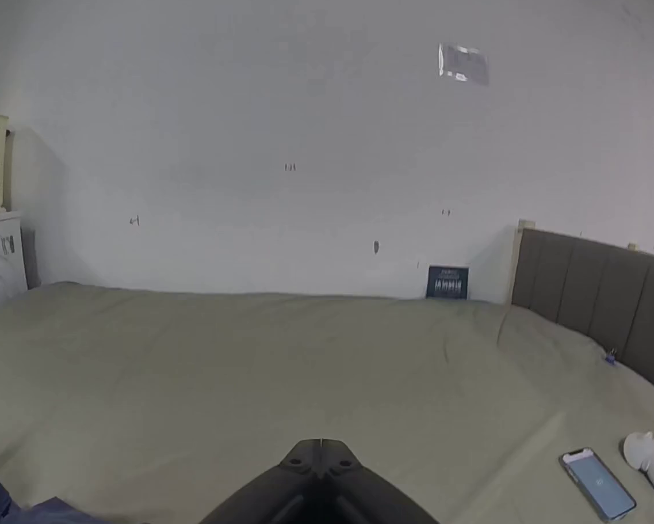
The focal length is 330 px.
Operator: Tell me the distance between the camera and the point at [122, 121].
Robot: About 111.3cm.
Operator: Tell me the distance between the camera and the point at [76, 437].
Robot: About 33.4cm.
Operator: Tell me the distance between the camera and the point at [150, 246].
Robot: About 119.9cm.
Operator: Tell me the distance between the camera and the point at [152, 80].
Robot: About 109.4cm.
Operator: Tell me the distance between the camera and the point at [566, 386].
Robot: About 52.6cm.
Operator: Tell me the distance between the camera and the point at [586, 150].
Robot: About 119.0cm.
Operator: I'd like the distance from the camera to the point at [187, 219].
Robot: About 119.1cm.
